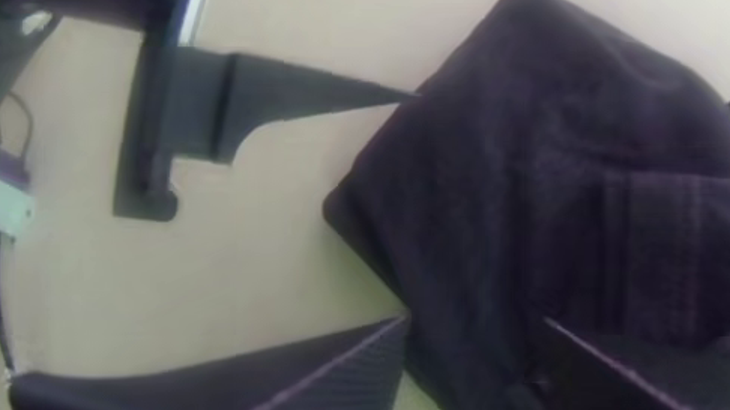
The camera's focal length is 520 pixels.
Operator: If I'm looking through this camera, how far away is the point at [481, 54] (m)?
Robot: 0.237
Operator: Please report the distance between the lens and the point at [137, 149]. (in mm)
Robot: 133
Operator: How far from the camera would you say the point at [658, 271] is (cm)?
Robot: 15.9
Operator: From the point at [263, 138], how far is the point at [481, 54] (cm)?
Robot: 16.0
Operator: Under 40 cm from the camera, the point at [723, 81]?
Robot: Yes.
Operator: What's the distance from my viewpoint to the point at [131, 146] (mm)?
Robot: 134
